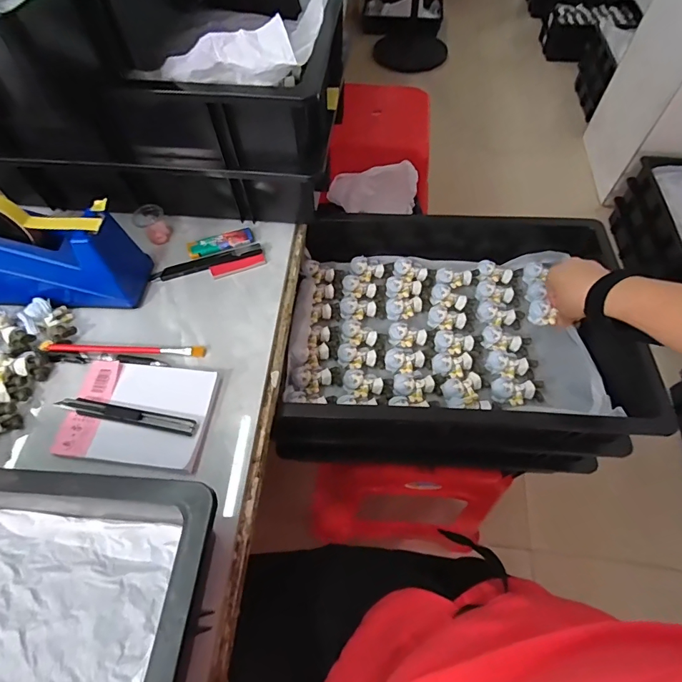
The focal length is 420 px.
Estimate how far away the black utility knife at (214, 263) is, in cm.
50.0
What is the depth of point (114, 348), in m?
0.432
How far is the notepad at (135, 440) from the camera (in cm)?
40.3
